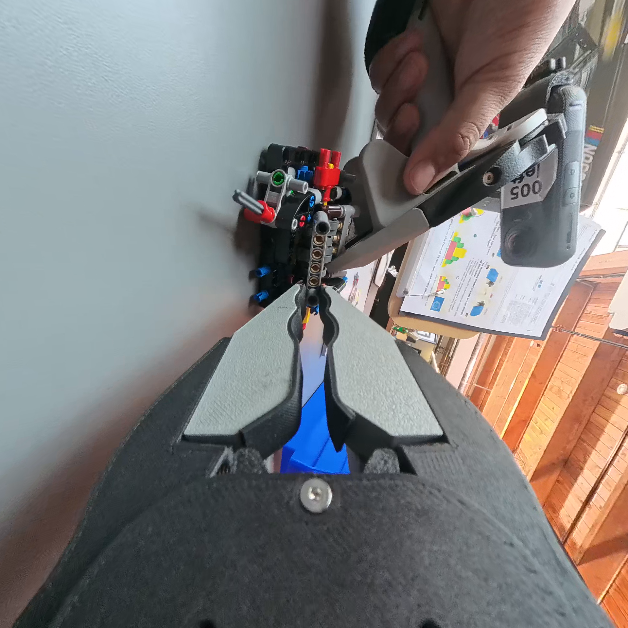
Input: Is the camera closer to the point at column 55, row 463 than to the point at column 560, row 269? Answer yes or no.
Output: yes
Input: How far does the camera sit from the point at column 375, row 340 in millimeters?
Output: 95
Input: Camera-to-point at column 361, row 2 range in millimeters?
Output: 160
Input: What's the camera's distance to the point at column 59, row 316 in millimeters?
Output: 71
